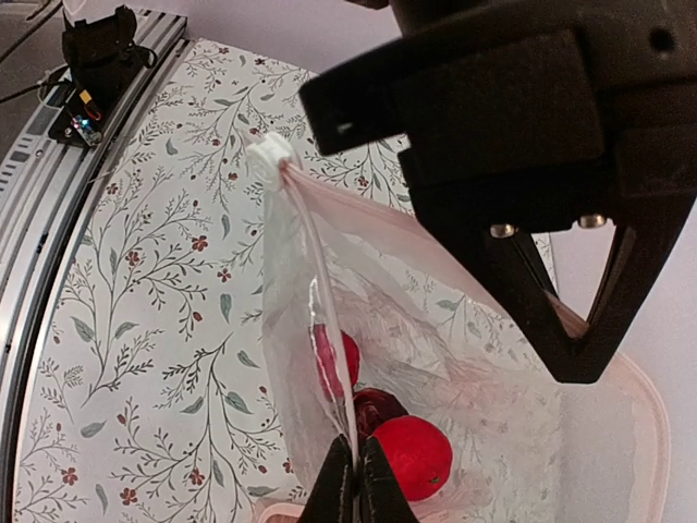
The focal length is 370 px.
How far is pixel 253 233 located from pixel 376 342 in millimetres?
189

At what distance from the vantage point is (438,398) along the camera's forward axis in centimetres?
42.5

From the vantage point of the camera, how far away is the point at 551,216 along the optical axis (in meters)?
0.069

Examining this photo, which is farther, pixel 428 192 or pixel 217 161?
pixel 217 161

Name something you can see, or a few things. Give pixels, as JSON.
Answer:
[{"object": "zipper", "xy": [322, 268]}]

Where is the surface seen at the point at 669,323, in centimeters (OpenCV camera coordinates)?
(44.4, 8.9, 37.8)

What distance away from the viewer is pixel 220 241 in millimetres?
397

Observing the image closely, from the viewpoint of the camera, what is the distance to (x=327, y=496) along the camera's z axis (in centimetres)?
6.4

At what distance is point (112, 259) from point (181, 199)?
0.106 m

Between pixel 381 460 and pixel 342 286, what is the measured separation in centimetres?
34.9

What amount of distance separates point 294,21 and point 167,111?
0.258m

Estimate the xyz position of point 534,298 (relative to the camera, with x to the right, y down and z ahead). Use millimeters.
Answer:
(50, 11, 93)

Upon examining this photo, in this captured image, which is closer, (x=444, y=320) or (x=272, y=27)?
(x=444, y=320)

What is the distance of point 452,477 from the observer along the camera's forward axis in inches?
15.38

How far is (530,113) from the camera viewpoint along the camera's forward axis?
0.127 ft

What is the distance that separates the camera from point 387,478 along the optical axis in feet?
0.229

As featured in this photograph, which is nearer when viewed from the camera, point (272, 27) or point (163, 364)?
point (163, 364)

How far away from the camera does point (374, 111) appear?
0.051 metres
